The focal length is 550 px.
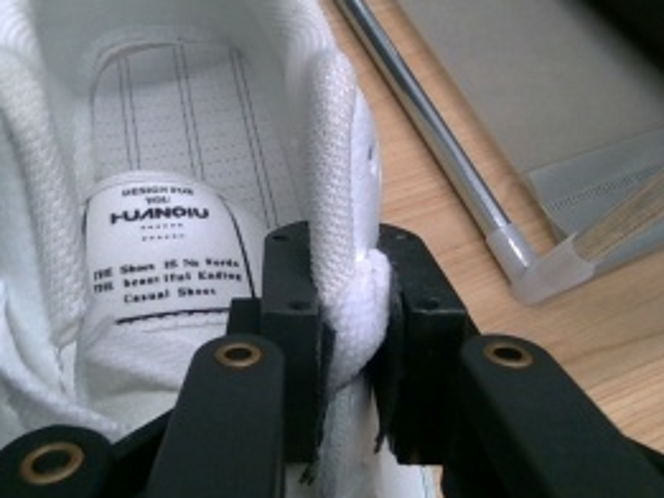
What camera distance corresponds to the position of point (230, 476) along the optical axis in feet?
0.174

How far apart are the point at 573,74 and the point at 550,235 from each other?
8.7cm

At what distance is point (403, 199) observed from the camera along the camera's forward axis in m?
0.205

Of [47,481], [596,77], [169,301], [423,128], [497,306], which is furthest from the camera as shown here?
[596,77]

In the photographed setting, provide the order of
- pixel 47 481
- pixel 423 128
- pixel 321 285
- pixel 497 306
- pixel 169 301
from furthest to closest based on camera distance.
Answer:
pixel 423 128 > pixel 497 306 > pixel 169 301 > pixel 321 285 > pixel 47 481

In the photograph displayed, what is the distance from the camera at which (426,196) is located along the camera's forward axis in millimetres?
208

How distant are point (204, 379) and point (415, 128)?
0.175 meters

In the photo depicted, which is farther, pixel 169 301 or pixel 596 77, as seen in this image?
pixel 596 77

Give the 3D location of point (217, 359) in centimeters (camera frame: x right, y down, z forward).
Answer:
(-1.5, 1.5, 7.1)

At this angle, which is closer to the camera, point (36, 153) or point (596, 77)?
point (36, 153)

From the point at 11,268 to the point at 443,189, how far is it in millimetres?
153

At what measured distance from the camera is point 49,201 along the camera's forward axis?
0.332ft

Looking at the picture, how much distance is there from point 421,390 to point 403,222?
12.2 cm

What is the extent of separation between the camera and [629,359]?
0.648 ft

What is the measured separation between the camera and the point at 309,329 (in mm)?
79

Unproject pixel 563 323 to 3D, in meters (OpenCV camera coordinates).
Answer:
(0.079, 0.026, 0.198)

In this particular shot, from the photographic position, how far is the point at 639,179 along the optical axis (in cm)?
23.0

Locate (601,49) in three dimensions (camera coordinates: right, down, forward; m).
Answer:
(0.122, -0.091, 0.264)

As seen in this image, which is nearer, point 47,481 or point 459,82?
point 47,481

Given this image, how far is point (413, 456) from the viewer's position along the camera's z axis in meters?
0.086

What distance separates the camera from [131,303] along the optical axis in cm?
11.5

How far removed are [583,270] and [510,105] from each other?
0.296 feet

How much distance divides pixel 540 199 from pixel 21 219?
0.178 meters
